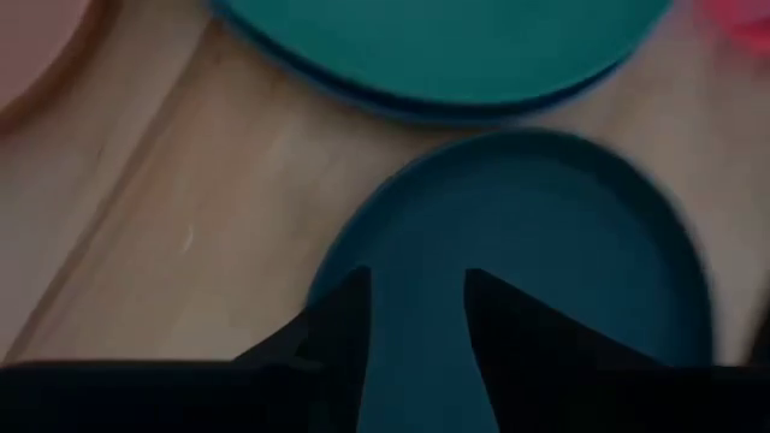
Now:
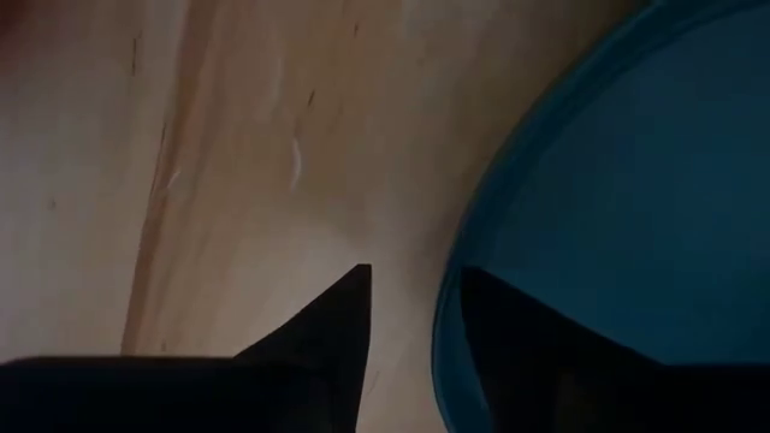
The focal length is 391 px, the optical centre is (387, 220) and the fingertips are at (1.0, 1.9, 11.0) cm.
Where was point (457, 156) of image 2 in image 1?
[301, 240]
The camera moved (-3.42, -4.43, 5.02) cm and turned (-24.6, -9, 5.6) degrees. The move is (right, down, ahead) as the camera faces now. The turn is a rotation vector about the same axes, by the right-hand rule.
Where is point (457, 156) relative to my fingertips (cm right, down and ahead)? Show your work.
Same point in image 1: (301, 240)
Lens distortion: small
Corrected for the turn = (301, 240) rotated by (24.6, 9, -5.6) degrees = (355, 72)
Disparity in x = 355 - 457 = -102 px
Pixels from centre = 355 - 387 = -32 px
Depth = (focal length · move right - pixels from centre · move ahead) / disparity = (391 · (-3.42) - (-32) · 5.02) / (-102) = (-1337.22 - (-160.64)) / (-102) = -1176.58 / (-102) = 11.5 cm
Right of the camera = (x - centre x) · depth / focal length = (457 - 387) · 11.5 / 391 = 2.1 cm
Down from the camera = (y - centre y) · depth / focal length = (156 - 220) · 11.5 / 391 = -1.9 cm
From the fingertips = (right, down, depth) - fingertips = (2.1, -1.9, 11.5) - (1.0, 1.9, 11.0) = (1.1, -3.8, 0.5) cm
Between the fingers? no
